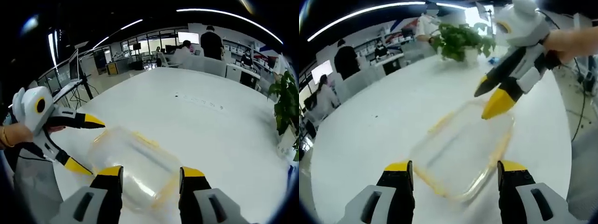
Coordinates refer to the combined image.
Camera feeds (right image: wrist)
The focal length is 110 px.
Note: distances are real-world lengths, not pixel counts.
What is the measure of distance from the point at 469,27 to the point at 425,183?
2.354 feet

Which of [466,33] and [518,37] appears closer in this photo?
[518,37]

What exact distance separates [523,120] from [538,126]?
4.5 centimetres

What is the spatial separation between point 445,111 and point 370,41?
4.676m

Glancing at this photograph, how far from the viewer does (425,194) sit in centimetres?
15.9

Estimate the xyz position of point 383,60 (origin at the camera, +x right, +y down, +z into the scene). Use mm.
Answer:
(-2177, -1678, 3043)

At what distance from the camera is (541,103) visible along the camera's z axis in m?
0.285

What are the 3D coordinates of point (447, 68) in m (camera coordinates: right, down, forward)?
(-0.009, -0.279, 0.692)

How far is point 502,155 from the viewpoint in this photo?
0.195 m

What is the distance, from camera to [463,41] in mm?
515

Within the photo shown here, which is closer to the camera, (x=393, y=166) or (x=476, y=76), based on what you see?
(x=393, y=166)

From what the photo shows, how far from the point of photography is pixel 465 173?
18.3cm

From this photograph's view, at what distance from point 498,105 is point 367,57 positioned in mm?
4756

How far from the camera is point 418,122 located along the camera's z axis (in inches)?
12.57

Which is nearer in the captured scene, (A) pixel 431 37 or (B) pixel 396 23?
(A) pixel 431 37

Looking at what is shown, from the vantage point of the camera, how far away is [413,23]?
3.875 m

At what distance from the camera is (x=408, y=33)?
3.600m

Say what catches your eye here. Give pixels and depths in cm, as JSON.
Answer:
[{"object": "white round counter", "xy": [376, 124], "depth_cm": 34.3}]
